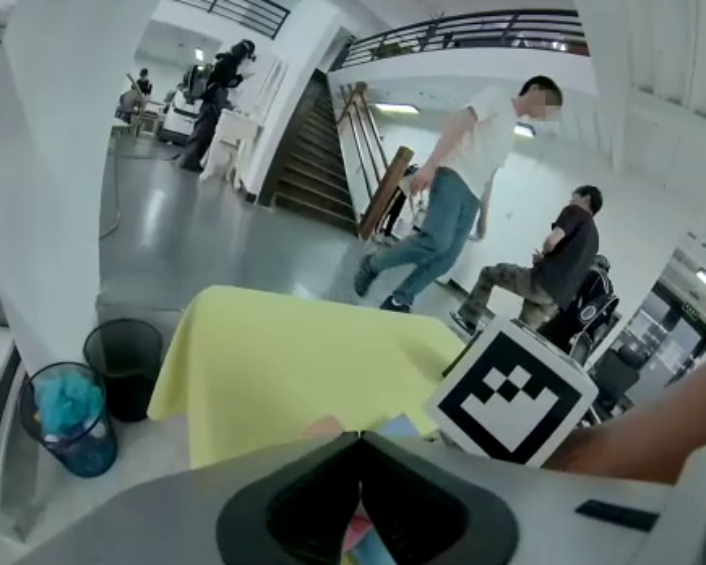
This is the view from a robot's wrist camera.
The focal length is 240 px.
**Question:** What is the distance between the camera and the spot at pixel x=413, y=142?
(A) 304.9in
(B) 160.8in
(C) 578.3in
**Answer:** B

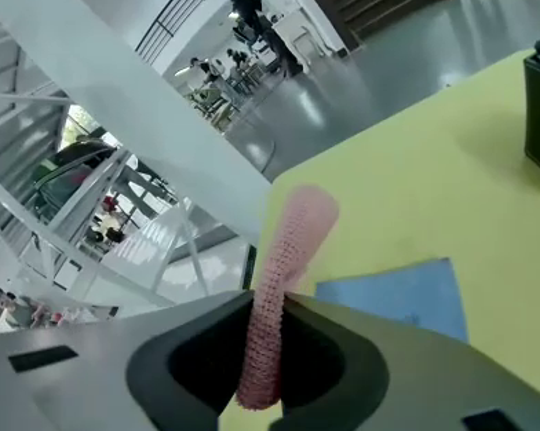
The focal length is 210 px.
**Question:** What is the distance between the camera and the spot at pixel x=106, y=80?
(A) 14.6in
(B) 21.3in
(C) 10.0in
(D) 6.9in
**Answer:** B

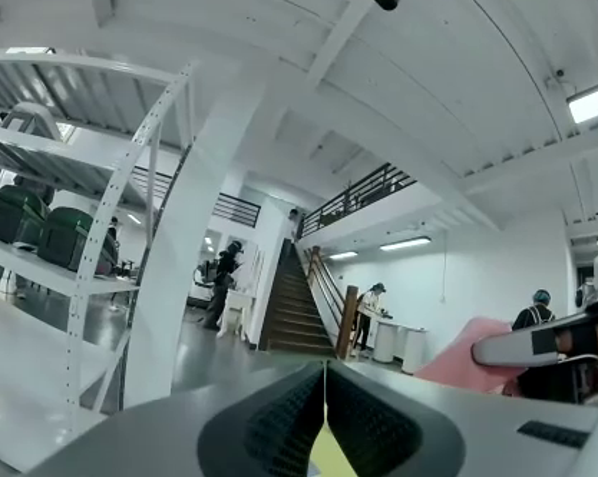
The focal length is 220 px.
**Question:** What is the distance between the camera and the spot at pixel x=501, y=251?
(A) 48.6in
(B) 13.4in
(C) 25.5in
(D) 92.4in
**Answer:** D

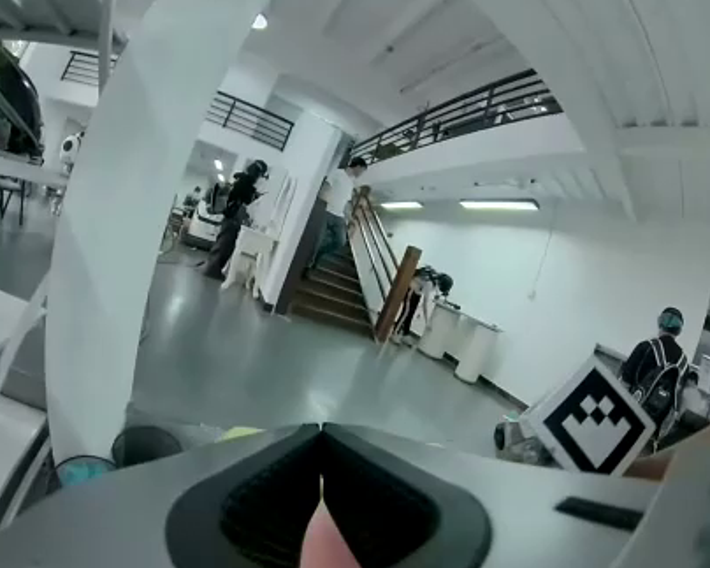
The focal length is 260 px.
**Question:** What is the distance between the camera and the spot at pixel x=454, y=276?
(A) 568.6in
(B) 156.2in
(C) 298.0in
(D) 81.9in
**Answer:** B

